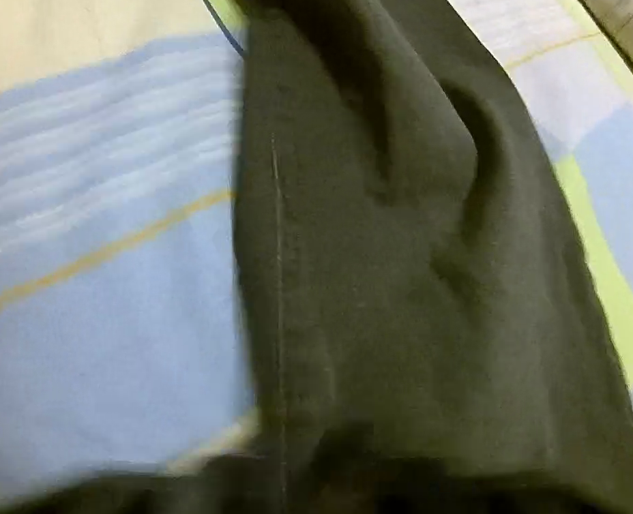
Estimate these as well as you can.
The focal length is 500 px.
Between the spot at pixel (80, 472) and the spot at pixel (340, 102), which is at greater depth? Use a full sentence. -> Seen from the camera, of the spot at pixel (80, 472) and the spot at pixel (340, 102) the further one is the spot at pixel (340, 102).
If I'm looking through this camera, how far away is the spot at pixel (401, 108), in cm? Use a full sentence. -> From the lens, the spot at pixel (401, 108) is about 18.0 cm away.
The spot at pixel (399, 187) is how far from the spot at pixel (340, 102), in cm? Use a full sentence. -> The real-world distance between the spot at pixel (340, 102) and the spot at pixel (399, 187) is approximately 3.9 cm.
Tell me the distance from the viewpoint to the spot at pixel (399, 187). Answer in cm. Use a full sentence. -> The camera is separated from the spot at pixel (399, 187) by 17.7 cm.
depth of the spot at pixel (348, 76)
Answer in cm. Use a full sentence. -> The distance between the camera and the spot at pixel (348, 76) comes out to 18.3 cm.
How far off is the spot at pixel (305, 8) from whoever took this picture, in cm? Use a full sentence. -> The camera sees the spot at pixel (305, 8) at a depth of 18.7 cm.
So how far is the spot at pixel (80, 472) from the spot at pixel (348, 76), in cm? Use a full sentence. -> Taking depth into account, the spot at pixel (80, 472) and the spot at pixel (348, 76) are 16.2 cm apart.
